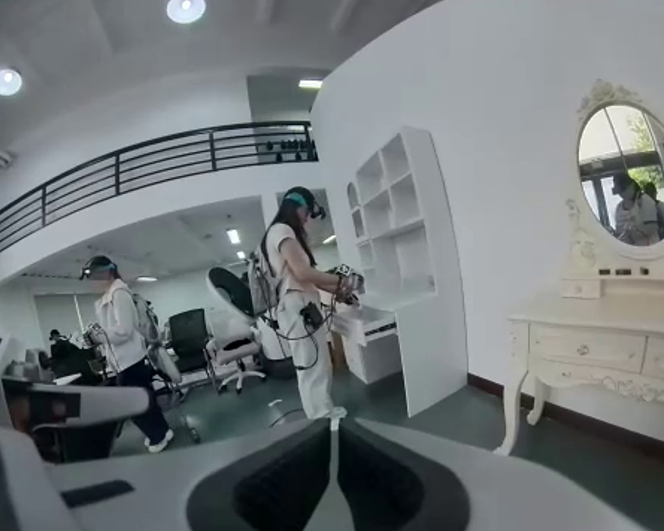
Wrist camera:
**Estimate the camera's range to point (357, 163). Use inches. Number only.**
97.6

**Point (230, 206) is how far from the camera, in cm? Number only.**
338.9

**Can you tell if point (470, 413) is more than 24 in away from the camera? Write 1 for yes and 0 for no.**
1

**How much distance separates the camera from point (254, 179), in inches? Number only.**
130.1

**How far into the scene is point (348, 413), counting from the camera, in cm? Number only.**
139.7

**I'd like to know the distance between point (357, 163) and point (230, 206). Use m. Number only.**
2.078

